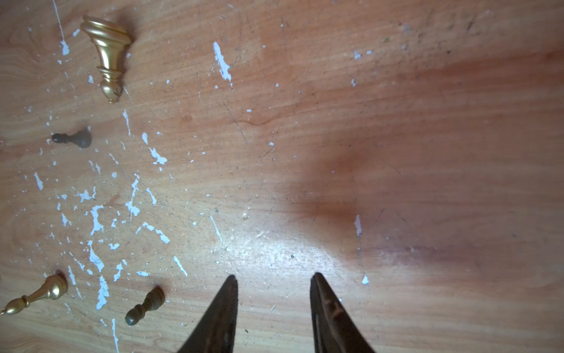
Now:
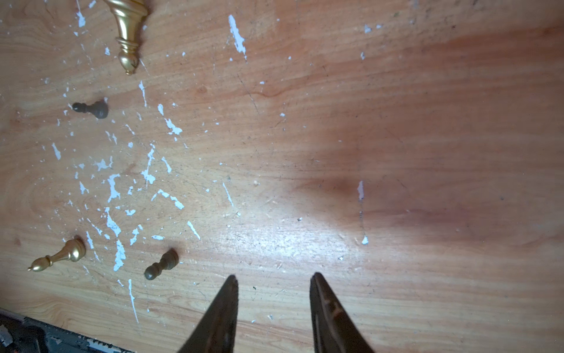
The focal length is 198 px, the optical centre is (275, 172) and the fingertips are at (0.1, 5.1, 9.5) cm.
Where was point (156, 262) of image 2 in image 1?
[140, 303]
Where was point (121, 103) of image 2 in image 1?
[104, 132]
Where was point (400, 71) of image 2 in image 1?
[394, 97]
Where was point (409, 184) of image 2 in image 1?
[410, 219]
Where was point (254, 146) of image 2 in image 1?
[242, 177]
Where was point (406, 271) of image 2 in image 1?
[413, 315]
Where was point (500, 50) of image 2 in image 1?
[500, 75]
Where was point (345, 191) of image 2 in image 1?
[341, 226]
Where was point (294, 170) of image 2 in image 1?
[285, 202]
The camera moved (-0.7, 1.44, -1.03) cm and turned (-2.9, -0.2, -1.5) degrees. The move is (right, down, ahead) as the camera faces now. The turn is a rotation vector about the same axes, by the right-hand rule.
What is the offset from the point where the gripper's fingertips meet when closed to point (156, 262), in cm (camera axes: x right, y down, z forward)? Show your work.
Match in image 1: (140, 303)
Lens distortion: small
With the camera's turn undone = (140, 303) rotated by (2.9, 0.2, 1.5) degrees = (142, 285)
Shift in y = 285 - 262 = 23 px
Pixels from centre = 285 - 172 = 113 px
Depth = (focal length * move down - pixels from centre * move ahead) / shift = (198 * 1.44 - 113 * (-1.03)) / 23 = (285.12 - (-116.39)) / 23 = 401.51 / 23 = 17.5 cm
Right of the camera ~ -10.5 cm
Down from the camera ~ 7.4 cm
Offset = (right, down, depth) - fingertips = (-10.5, 7.4, 17.5) - (0.1, 5.1, 9.5) = (-10.6, 2.3, 8.0) cm
Is that point where the fingertips would close? no
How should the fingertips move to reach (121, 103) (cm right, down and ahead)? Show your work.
Match in image 1: (104, 132)
Lens distortion: small
With the camera's turn undone = (104, 132) rotated by (2.9, 0.2, 1.5) degrees = (104, 117)
Shift in x = 104 - 121 = -17 px
Pixels from centre = 104 - 275 = -171 px
Depth = (focal length * move right - pixels from centre * move ahead) / shift = (198 * (-0.7) - (-171) * (-1.03)) / (-17) = (-138.6 - 176.13) / (-17) = -314.73 / (-17) = 18.5 cm
Right of the camera ~ -14.4 cm
Down from the camera ~ -5.9 cm
Offset = (right, down, depth) - fingertips = (-14.4, -5.9, 18.5) - (0.1, 5.1, 9.5) = (-14.5, -11.0, 9.0) cm
Is that point where the fingertips would close? no
